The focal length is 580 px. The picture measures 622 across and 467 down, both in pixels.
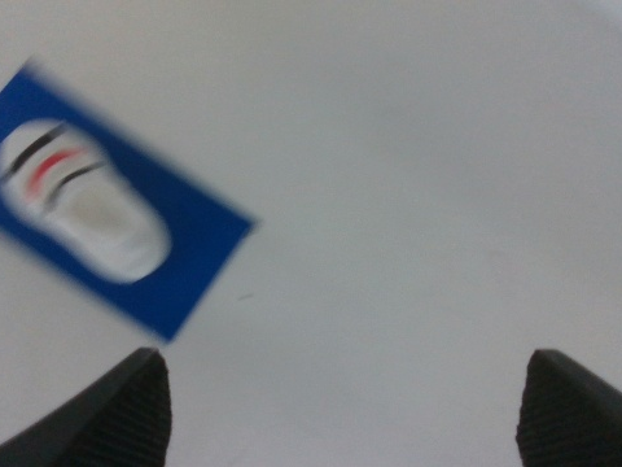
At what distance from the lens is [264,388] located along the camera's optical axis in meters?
0.376

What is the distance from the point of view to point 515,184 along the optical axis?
43.3cm

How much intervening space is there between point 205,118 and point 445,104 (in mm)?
179

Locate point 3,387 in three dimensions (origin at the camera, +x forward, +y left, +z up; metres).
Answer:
(0.361, 0.190, -0.095)

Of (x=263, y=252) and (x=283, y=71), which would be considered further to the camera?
(x=283, y=71)

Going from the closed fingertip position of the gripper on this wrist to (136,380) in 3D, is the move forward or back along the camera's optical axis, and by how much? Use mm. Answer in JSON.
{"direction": "back", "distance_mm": 19}

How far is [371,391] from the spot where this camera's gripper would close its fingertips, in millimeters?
276

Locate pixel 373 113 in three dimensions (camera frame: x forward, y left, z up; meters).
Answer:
(0.435, -0.047, 0.089)

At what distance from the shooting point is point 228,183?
16.16 inches

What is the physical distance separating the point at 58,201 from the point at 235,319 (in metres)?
0.131

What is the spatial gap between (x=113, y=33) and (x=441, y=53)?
0.246 meters

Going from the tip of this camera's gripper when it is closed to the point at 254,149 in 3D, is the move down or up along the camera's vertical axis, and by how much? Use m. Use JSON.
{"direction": "up", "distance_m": 0.093}

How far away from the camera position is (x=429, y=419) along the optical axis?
15.07 inches

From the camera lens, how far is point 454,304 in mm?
405

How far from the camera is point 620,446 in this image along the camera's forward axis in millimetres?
85

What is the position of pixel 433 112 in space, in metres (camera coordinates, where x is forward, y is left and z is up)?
(0.441, -0.092, 0.091)

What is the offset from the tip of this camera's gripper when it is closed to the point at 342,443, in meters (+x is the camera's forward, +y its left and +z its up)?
(0.254, -0.014, -0.101)

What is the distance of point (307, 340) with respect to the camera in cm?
38.7

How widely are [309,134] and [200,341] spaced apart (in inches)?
6.52

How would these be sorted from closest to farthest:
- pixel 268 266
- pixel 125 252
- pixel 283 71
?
1. pixel 125 252
2. pixel 268 266
3. pixel 283 71

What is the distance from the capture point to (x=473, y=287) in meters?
0.410

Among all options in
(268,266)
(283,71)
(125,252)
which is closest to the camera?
(125,252)

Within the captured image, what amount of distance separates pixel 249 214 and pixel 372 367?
133 mm

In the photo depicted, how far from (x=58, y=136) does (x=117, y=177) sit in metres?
0.060

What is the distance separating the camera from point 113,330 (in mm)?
376

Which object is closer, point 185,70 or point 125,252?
point 125,252

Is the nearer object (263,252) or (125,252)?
(125,252)
